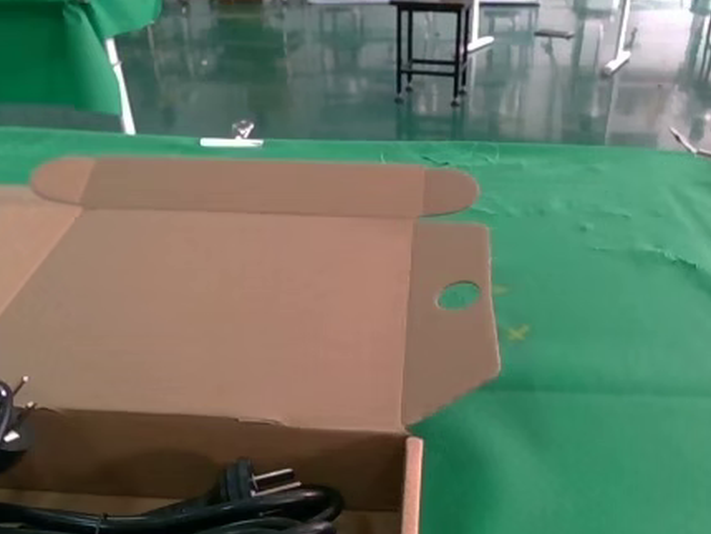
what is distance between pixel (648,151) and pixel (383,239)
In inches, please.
16.6 inches.
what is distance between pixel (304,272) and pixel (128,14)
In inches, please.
72.8 inches.
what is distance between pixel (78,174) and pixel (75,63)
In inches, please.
61.3 inches.
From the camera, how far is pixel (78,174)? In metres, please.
0.471 metres.
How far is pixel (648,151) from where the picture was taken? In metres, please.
0.685 metres.
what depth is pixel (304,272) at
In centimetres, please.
38.4 centimetres.
